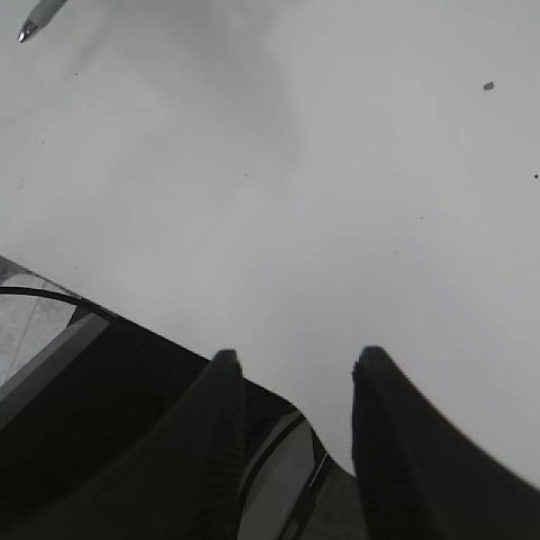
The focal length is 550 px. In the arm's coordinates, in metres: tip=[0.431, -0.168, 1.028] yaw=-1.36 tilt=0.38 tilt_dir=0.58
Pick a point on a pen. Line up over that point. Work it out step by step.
Pen: pixel (32, 27)
Where the gripper would land: (341, 259)
Offset right in the picture ≈ -0.216 m
Offset up in the picture ≈ 0.160 m
Picture right, in the arm's axes = (cos(yaw), sin(yaw)) = (cos(-1.36), sin(-1.36)) = (0.209, -0.978)
Picture up, in the arm's axes = (-sin(yaw), cos(yaw)) = (0.978, 0.209)
Move = offset right · picture right + offset up · picture up = -0.216 · (0.209, -0.978) + 0.160 · (0.978, 0.209) = (0.111, 0.245) m
Goal = tip + move = (0.431, -0.168) + (0.111, 0.245) = (0.542, 0.077) m
Length of the move = √(0.111² + 0.245²) = 0.269 m
Already lined up (within 0.02 m)? 0.269 ≥ 0.02, so no
